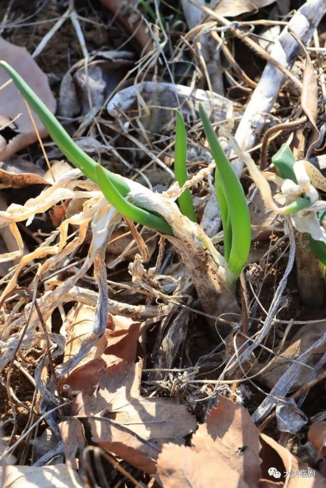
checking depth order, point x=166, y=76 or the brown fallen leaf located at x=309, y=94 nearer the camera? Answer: The brown fallen leaf located at x=309, y=94
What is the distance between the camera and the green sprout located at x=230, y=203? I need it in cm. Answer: Around 27.5 centimetres
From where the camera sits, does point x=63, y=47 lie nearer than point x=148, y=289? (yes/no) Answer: No
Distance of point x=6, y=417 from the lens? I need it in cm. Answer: Around 33.1 centimetres
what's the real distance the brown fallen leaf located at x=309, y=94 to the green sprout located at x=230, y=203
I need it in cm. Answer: Around 10.4 centimetres
